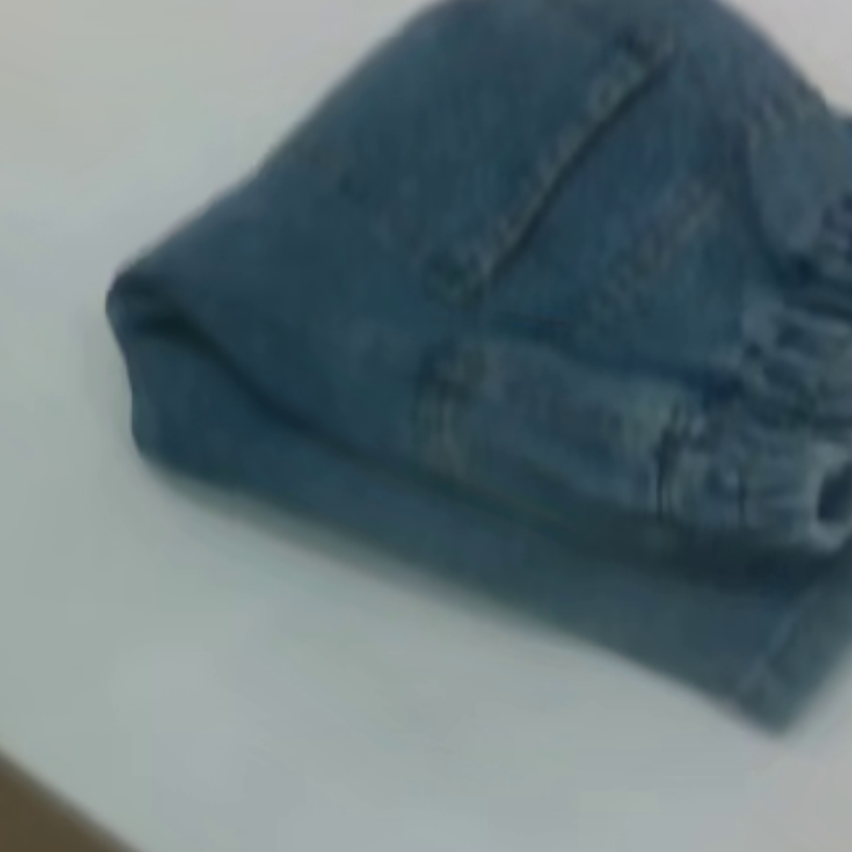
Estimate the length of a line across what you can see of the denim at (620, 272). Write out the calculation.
True size: about 21.0 cm
Endpoints: (423, 561), (774, 47)
Size in pixels = sqrt((774 - 423)^2 + (561 - 47)^2) = 622 px
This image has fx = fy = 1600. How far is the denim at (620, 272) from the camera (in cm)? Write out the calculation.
Distance = focal length * true size / size in pixels = 1600 * 21.0 / 622 = 54.0 cm
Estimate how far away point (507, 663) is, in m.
0.488
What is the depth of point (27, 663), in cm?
51.4
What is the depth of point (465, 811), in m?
0.466
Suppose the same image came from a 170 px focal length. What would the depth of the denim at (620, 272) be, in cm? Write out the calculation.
Distance = focal length * true size / size in pixels = 170 * 21.0 / 622 = 5.7 cm
